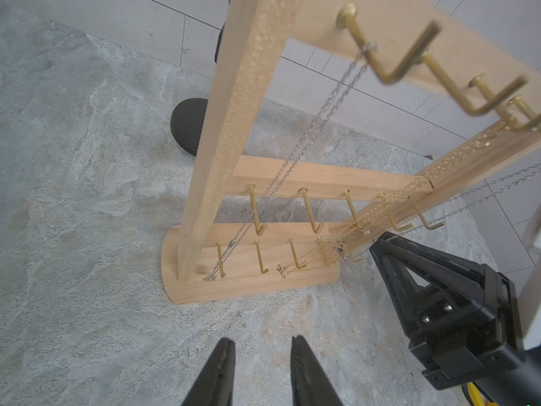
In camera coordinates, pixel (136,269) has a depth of 24 centimetres.
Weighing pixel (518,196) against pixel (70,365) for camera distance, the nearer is pixel (70,365).
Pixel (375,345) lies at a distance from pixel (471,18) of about 53 centimetres.
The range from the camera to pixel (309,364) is 7 centimetres.
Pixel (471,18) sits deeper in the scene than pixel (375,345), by 10 centimetres.
